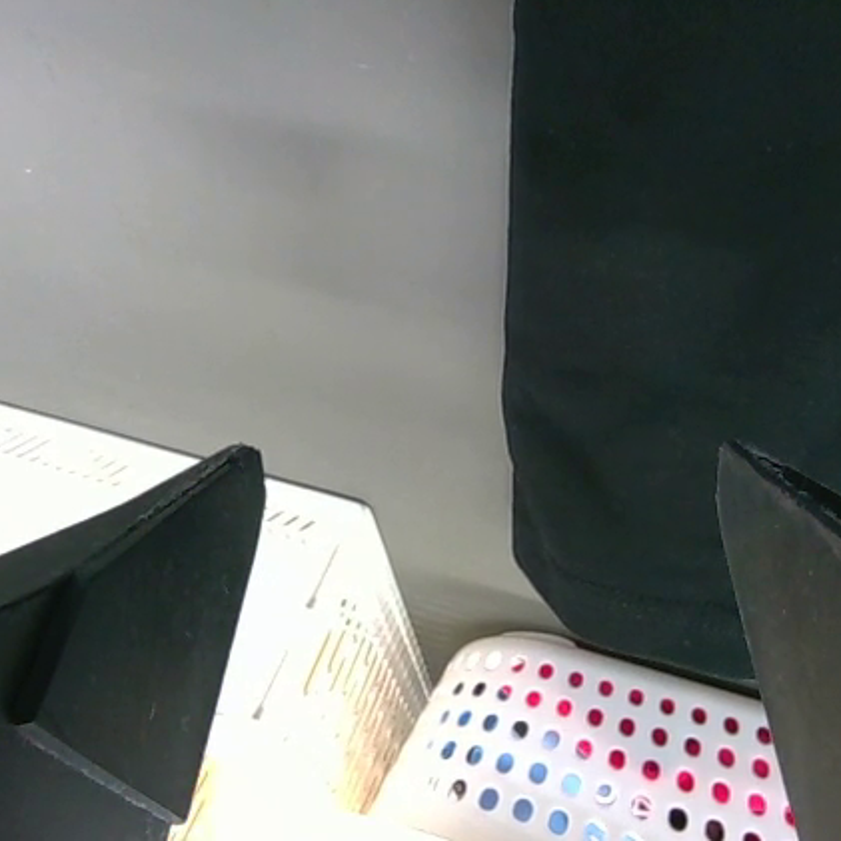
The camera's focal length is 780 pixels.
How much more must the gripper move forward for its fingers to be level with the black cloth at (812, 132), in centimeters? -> Around 2.5 cm forward.
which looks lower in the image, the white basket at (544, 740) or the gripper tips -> The white basket at (544, 740) is lower in the image.
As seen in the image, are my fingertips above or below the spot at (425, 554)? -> The fingertips appear above the spot at (425, 554) in the image.
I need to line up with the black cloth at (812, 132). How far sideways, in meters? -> 0.051 m to the right, more or less.
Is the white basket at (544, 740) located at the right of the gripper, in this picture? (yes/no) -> yes
